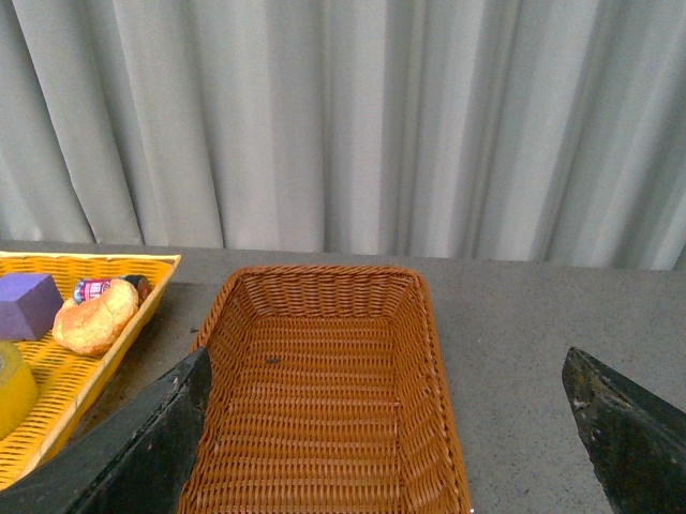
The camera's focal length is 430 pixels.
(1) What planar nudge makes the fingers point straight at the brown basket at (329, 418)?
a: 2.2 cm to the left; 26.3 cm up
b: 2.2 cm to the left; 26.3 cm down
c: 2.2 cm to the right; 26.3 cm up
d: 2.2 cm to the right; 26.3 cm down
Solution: b
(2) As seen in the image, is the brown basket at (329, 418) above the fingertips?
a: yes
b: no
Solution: b
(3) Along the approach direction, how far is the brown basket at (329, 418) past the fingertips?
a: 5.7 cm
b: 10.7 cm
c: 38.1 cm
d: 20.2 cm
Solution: d
